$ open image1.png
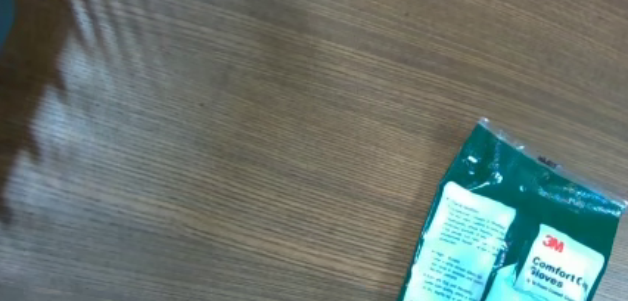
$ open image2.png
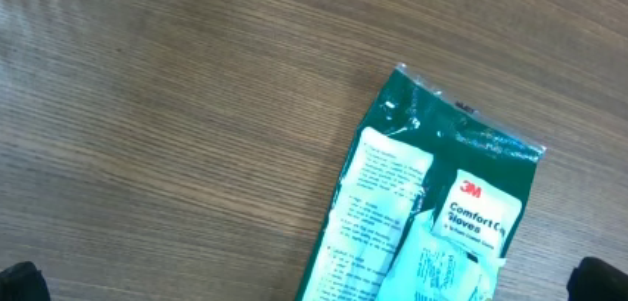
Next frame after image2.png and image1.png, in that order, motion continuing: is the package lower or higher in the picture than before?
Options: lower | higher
lower
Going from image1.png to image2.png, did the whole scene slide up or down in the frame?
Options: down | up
up
